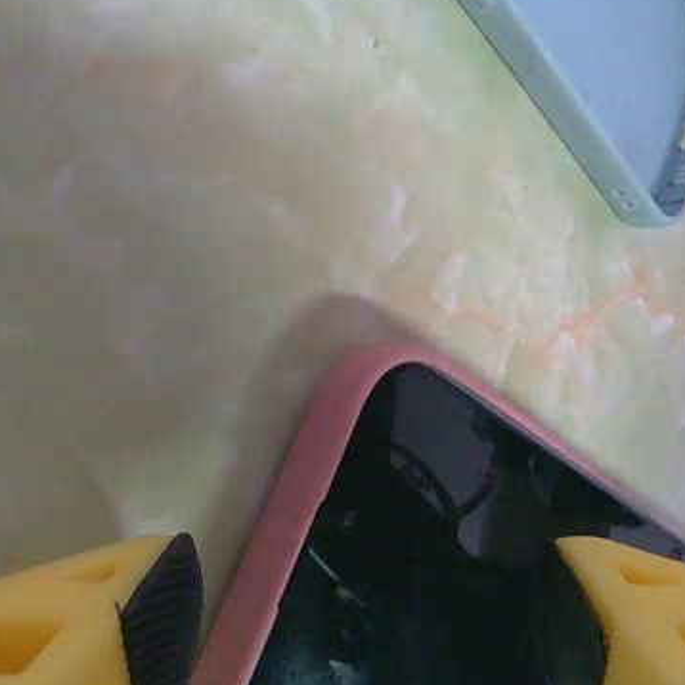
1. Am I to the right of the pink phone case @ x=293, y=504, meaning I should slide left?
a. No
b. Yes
b
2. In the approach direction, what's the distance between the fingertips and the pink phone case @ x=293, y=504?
1.0 centimetres
